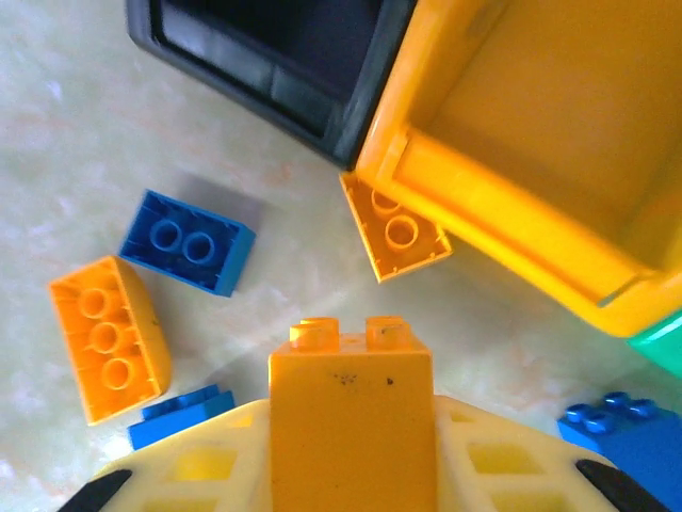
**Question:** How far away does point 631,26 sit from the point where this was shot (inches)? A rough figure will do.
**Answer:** 8

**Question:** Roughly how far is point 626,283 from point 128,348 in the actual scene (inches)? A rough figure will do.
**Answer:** 8

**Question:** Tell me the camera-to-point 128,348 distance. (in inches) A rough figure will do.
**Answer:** 7

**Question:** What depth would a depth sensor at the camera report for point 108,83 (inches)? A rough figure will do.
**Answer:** 8

